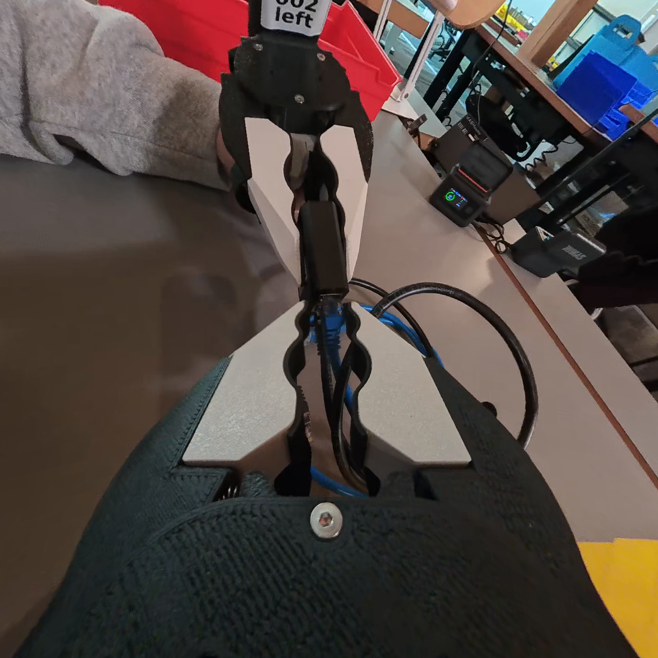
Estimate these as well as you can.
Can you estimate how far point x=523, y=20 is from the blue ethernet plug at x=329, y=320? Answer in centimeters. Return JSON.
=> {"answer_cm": 490.9}
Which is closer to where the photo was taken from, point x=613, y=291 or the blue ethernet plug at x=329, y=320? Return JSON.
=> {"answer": "blue ethernet plug at x=329, y=320"}
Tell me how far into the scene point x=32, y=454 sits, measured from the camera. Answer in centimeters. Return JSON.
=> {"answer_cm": 13.2}
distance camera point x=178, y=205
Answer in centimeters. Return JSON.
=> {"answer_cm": 23.6}
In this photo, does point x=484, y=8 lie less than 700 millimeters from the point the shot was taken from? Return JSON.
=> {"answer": true}
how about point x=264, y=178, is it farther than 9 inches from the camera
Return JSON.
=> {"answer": false}
